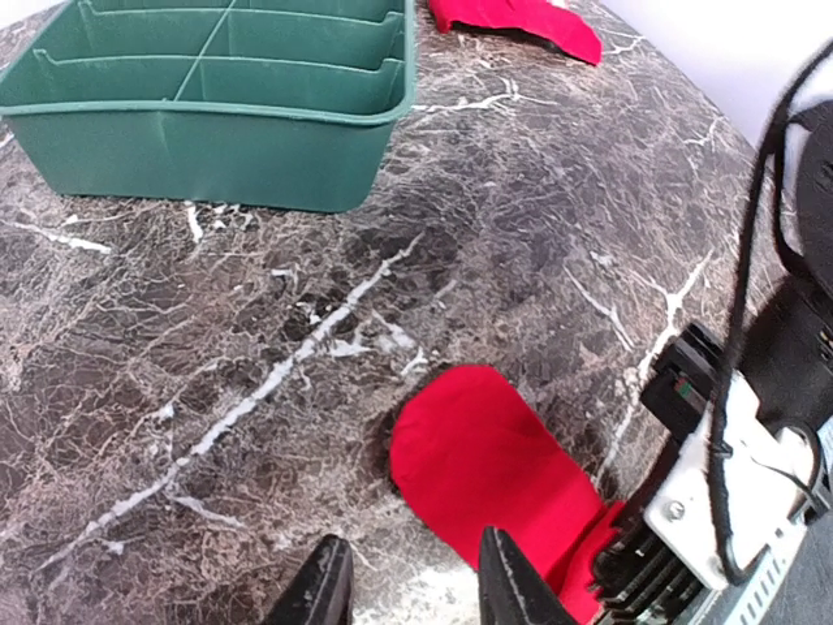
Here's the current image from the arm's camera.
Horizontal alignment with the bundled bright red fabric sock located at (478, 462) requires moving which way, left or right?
Right
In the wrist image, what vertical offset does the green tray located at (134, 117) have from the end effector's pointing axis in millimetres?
Up: 99 millimetres
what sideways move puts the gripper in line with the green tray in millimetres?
Left: 125 millimetres
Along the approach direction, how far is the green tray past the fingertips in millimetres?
124 millimetres
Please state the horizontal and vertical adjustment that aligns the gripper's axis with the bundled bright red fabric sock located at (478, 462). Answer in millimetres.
Right: 33 millimetres, down: 66 millimetres
